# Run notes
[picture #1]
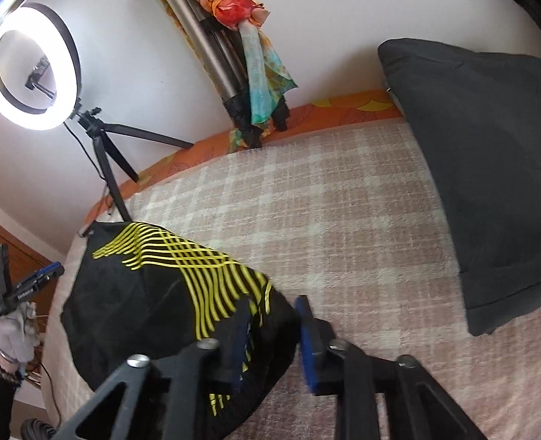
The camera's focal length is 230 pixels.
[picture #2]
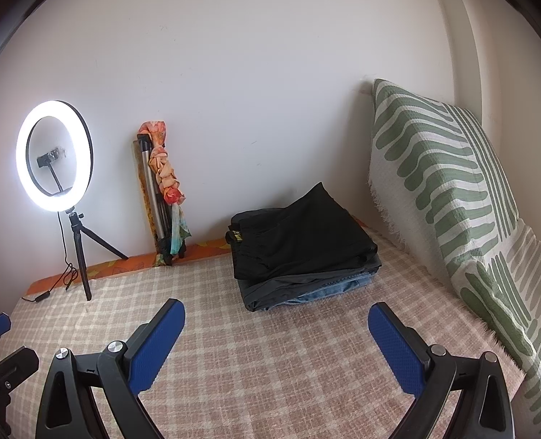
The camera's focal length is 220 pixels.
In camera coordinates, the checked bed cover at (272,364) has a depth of 26 cm.
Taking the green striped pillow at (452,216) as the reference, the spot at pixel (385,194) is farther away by 16 cm.
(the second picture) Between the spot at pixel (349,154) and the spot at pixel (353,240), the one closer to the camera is the spot at pixel (353,240).
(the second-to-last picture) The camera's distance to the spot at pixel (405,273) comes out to 13 cm.
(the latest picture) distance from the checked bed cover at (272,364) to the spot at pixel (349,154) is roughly 55 cm
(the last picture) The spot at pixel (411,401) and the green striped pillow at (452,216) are 36 cm apart.
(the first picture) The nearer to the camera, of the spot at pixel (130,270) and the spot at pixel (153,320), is the spot at pixel (153,320).
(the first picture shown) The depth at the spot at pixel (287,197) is 20 cm.
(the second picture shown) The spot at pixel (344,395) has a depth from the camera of 20 cm.
